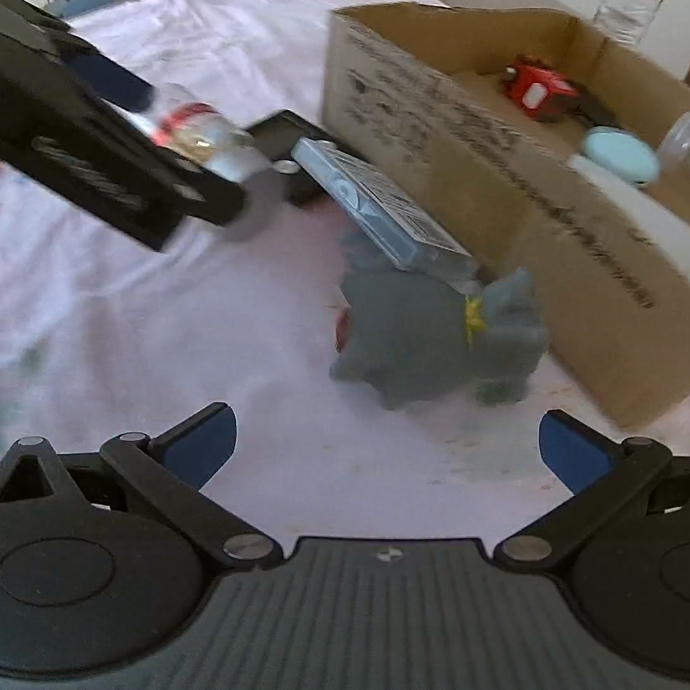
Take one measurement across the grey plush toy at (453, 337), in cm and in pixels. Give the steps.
Physical span ≈ 7.4 cm
Opposite edges: (344, 314), (540, 357)
Span in the image = √((540 − 344)² + (357 − 314)²) = 201 px
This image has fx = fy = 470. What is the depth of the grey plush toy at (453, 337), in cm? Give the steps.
Distance from the camera = focal length × physical span / span in the image = 470 × 7.4 / 201 = 17.3 cm
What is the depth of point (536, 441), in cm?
18.0
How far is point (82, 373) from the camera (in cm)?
16.0
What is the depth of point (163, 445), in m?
0.092
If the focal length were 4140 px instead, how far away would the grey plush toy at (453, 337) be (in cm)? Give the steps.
Distance from the camera = focal length × physical span / span in the image = 4140 × 7.4 / 201 = 152.4 cm
